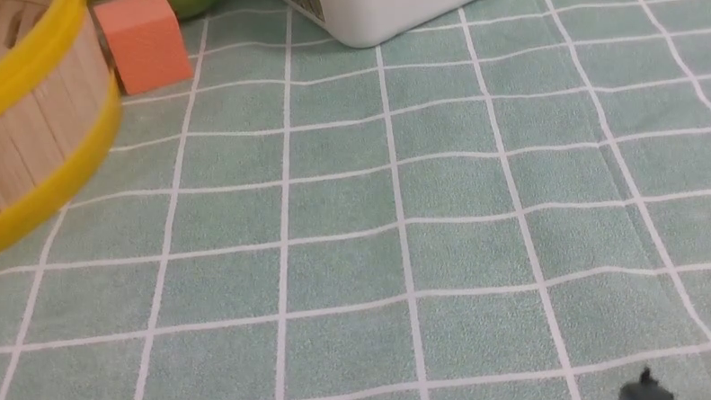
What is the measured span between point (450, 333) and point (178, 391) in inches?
3.72

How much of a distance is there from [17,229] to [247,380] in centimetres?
13.4

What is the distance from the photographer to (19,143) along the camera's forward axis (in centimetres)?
33.5

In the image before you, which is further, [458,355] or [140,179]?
[140,179]

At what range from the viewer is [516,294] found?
0.288 meters

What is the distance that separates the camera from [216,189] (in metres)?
0.356

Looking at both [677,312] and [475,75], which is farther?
[475,75]

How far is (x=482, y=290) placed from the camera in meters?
0.292

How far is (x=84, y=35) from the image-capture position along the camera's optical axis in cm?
37.7

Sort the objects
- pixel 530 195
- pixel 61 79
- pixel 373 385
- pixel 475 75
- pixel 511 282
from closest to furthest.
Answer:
pixel 373 385
pixel 511 282
pixel 530 195
pixel 61 79
pixel 475 75

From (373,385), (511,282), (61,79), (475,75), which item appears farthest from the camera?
(475,75)

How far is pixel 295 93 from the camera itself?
0.407 metres

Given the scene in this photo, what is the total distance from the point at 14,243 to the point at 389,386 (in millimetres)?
177

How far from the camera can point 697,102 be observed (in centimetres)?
36.1

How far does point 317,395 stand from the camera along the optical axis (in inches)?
10.46

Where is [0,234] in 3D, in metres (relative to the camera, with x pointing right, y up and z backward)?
(-0.145, -0.014, -0.340)

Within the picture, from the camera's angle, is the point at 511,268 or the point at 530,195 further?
the point at 530,195

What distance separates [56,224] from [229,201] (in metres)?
0.074

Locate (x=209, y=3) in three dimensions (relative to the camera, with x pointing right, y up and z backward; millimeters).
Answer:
(-82, 111, -473)

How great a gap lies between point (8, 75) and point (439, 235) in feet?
0.585

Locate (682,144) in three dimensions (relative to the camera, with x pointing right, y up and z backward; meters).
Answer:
(0.137, 0.023, -0.340)

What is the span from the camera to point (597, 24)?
1.383 feet

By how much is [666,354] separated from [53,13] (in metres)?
0.278
